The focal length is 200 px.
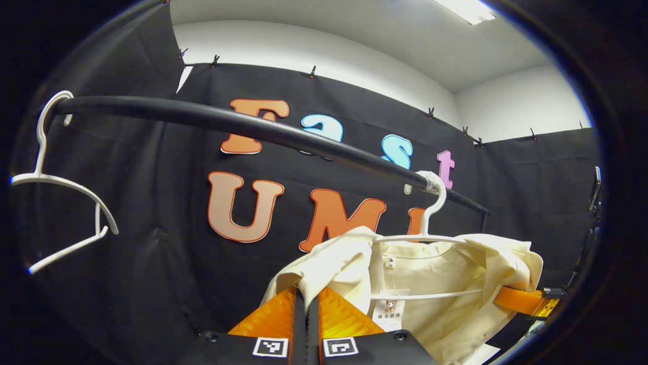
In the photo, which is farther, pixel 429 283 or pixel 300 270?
pixel 429 283

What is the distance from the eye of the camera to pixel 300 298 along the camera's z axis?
0.338 feet

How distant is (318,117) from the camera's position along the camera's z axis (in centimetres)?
88.6

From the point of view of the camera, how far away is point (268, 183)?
2.507 ft

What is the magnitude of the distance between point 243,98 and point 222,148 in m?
0.31

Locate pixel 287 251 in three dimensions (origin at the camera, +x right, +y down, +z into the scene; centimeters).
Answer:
(-14.1, 31.3, 73.5)

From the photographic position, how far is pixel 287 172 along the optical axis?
0.79m

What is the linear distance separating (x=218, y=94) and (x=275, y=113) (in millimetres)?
326

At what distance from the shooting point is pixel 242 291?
682 mm

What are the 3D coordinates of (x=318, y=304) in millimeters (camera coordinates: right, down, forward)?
(-2, 83, 99)

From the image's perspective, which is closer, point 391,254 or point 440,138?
point 391,254

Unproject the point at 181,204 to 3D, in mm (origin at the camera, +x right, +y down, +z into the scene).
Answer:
(-609, 101, 681)

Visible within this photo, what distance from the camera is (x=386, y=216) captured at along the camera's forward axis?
84.3 cm

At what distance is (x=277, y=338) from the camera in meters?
0.06

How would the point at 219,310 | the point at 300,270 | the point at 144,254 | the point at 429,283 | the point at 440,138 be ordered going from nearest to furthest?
the point at 300,270 → the point at 429,283 → the point at 144,254 → the point at 219,310 → the point at 440,138

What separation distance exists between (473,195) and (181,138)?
4.957 feet

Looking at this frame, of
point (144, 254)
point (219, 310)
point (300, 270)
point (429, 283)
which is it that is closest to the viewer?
point (300, 270)

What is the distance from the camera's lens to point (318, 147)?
0.15m

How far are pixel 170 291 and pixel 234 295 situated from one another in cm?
33.4

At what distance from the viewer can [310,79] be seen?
3.074 ft

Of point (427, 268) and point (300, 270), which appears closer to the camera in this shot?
point (300, 270)

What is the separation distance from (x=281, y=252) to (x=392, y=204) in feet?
1.77

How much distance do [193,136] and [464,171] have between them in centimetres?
141.1
